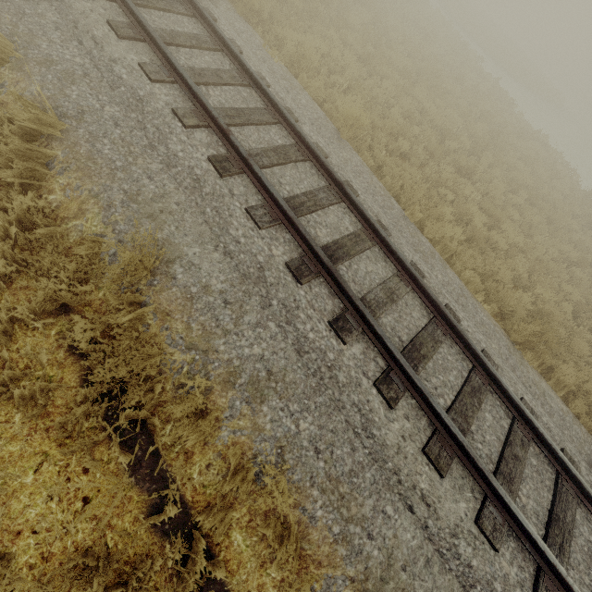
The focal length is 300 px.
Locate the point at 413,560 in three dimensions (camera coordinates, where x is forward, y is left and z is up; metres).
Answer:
(3.21, -1.27, -2.87)

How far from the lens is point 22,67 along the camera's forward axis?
3.92m

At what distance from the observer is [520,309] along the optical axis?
7043 millimetres

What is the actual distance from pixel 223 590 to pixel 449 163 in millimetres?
11807

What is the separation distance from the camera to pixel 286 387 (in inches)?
136

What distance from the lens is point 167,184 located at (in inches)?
159

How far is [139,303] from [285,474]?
247 centimetres

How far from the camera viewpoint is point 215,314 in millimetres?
3498

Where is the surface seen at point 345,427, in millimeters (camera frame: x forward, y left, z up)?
(3568, -597, -1589)

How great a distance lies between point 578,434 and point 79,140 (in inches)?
378

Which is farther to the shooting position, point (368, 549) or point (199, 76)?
point (199, 76)

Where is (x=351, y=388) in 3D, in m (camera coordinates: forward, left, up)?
(3.71, -0.69, -1.16)

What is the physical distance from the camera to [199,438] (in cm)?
293

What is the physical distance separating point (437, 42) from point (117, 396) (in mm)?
24527

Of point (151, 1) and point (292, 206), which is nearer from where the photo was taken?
point (292, 206)

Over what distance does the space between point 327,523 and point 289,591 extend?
0.68m

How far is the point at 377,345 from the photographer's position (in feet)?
13.4

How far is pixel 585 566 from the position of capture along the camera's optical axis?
4.04m

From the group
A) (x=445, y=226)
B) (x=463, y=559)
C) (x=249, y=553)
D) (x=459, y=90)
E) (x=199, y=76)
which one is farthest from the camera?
(x=459, y=90)

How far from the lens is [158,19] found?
17.9 ft

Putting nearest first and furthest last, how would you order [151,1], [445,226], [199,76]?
[199,76]
[151,1]
[445,226]

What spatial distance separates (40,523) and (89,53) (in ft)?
19.8

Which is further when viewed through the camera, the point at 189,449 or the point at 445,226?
the point at 445,226
